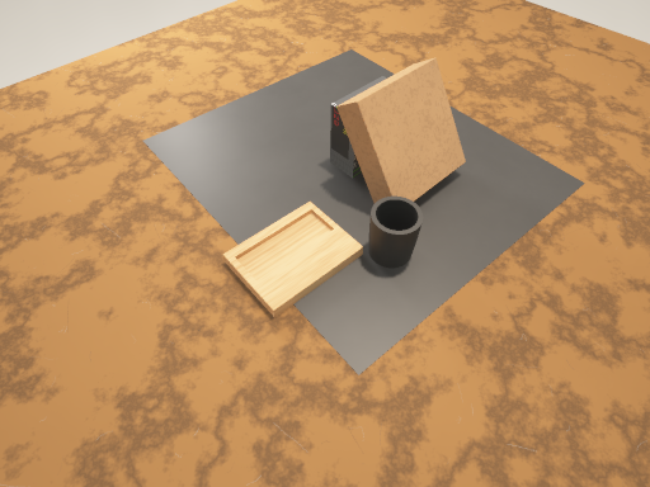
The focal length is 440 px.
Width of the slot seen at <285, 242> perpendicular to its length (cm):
3.4
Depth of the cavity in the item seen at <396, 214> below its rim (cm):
4.8
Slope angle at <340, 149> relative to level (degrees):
90
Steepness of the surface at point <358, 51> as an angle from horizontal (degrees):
1
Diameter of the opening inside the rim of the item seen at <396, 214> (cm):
3.6
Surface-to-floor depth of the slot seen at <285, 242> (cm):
0.5
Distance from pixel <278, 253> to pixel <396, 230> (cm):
11.3
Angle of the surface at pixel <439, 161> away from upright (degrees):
34
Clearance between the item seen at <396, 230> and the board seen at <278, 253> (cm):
0.5
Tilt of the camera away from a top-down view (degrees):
39
